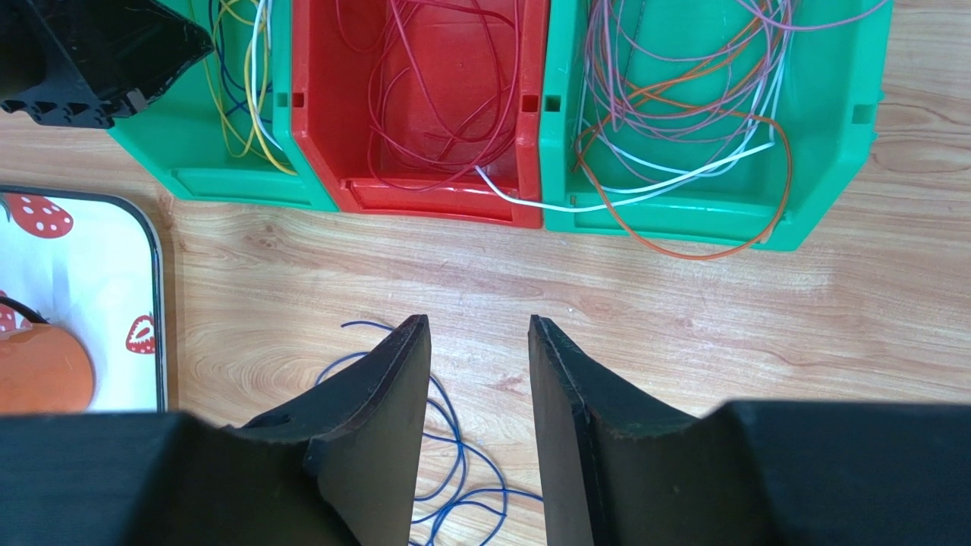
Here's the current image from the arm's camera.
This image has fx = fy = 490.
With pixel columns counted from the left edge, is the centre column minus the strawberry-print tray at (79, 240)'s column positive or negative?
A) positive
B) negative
A) positive

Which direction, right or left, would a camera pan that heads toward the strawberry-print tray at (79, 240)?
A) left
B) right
A) left

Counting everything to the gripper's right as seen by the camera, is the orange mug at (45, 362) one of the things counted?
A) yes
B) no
B) no

